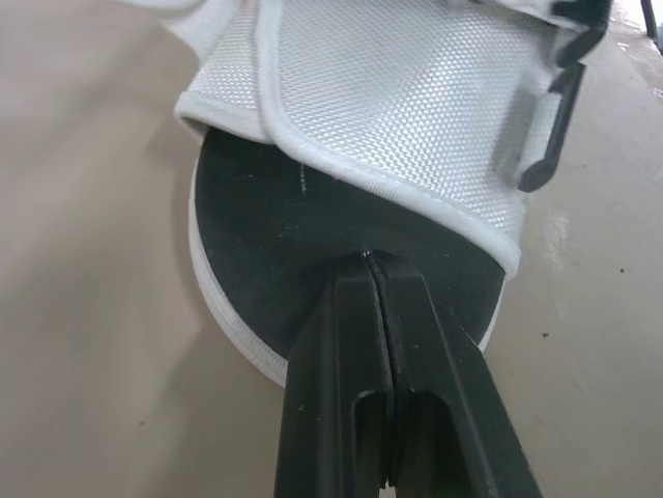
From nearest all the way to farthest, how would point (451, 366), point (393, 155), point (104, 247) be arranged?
point (451, 366), point (393, 155), point (104, 247)

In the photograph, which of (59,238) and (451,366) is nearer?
(451,366)

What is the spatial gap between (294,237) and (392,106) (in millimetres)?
43

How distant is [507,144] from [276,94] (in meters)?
0.065

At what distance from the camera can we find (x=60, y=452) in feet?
0.306

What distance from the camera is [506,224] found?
109 mm

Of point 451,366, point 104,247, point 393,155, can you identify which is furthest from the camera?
point 104,247

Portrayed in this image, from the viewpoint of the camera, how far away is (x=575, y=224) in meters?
0.151

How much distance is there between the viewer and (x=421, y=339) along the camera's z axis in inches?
2.49

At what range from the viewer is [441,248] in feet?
0.339

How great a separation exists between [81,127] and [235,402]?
4.91 inches

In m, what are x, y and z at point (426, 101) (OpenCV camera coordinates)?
(0.025, -0.040, 0.109)

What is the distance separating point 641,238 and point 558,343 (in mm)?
65

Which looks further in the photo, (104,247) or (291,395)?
(104,247)

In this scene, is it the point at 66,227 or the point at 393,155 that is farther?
the point at 66,227

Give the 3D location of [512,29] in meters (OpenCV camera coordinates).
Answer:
(0.053, -0.065, 0.119)

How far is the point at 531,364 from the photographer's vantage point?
0.115 m

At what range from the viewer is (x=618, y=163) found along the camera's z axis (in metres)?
0.176

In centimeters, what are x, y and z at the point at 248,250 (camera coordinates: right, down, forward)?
(-2.1, 0.0, 10.1)

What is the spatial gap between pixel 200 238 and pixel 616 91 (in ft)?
0.751

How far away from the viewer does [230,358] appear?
4.23 inches

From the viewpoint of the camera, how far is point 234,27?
0.117 metres
